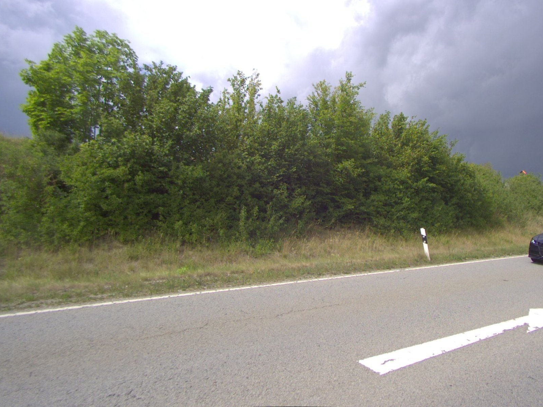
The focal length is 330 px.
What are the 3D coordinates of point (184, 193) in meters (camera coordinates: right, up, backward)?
(-2.73, 0.31, -10.77)

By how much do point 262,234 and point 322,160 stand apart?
448 cm

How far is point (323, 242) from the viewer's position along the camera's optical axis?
11945 millimetres

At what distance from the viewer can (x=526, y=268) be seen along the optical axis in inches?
333

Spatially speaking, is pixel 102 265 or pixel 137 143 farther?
pixel 137 143

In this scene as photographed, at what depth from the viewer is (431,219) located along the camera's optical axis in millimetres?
16286

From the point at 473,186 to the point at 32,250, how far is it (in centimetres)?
2028

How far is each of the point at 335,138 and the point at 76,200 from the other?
9.73 metres

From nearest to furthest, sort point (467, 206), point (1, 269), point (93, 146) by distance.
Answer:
point (1, 269), point (93, 146), point (467, 206)

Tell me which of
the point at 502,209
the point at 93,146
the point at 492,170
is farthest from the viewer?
the point at 492,170

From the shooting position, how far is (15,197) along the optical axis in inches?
339

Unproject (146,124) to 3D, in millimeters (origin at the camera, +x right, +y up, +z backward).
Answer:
(-3786, 2297, -10437)

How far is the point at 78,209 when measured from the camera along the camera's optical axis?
30.4 ft

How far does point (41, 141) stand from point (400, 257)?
445 inches

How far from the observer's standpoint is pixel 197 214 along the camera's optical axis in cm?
1082

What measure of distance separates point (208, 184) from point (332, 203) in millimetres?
5658

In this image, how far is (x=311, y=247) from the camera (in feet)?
38.1

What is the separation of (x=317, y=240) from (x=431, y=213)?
7.57 metres

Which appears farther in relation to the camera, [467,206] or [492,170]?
[492,170]

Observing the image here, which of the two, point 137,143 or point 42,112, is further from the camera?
point 42,112

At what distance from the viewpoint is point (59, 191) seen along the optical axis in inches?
393

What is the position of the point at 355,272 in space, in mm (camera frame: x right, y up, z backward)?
(1960, -1548, -7640)

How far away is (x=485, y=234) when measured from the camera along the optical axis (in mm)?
18091
